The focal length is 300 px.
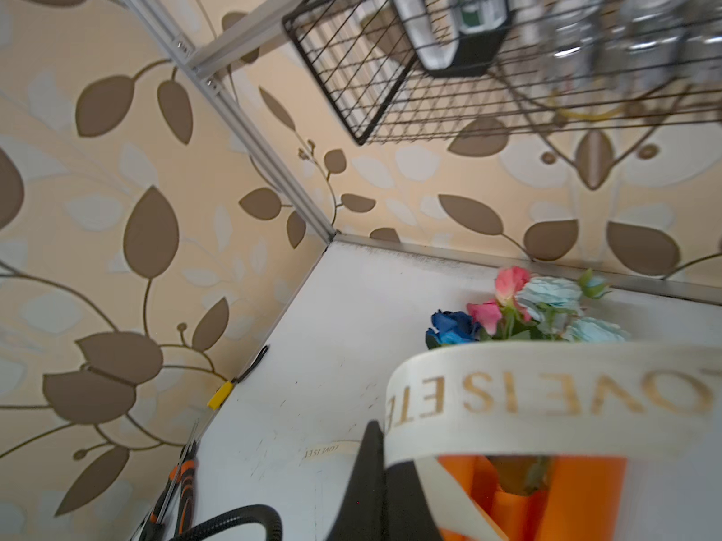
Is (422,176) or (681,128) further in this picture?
(422,176)

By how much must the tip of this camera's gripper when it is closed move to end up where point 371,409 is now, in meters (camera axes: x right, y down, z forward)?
(0.012, 0.150, 0.371)

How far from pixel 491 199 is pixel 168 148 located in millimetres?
567

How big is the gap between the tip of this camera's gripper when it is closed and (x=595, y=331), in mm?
330

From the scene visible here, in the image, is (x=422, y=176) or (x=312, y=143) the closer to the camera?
(x=422, y=176)

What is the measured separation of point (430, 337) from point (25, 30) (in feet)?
2.219

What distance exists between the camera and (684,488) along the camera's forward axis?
260 mm

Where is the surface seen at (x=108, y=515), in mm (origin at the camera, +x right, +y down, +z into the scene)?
(-461, 421, 604)

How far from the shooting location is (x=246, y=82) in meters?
0.544

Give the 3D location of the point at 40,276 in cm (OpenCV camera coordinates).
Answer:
(-47.3, 0.7, 48.9)

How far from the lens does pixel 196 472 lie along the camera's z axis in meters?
0.581

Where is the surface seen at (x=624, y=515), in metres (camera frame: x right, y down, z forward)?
(0.247, 0.216, 0.271)

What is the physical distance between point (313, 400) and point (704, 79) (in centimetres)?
58.0

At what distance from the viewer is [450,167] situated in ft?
1.408

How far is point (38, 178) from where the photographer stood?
0.469 metres

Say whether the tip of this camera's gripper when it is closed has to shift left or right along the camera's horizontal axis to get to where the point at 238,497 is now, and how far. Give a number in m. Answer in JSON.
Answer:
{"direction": "left", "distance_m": 0.197}

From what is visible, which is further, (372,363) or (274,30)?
(372,363)

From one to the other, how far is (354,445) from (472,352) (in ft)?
1.410

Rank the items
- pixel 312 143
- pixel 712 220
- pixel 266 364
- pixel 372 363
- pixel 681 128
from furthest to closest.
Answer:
1. pixel 266 364
2. pixel 312 143
3. pixel 372 363
4. pixel 712 220
5. pixel 681 128

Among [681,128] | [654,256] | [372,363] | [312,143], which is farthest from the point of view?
[312,143]

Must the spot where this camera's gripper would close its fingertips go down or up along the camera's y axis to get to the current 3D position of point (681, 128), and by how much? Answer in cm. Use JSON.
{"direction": "up", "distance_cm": 16.8}

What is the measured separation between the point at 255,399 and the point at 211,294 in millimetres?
224

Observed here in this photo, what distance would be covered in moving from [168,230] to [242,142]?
0.223 meters

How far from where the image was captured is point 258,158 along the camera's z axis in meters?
0.674

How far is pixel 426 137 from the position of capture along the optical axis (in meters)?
0.412

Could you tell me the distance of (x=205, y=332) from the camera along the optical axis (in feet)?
2.195

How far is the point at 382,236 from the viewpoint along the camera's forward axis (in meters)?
0.693
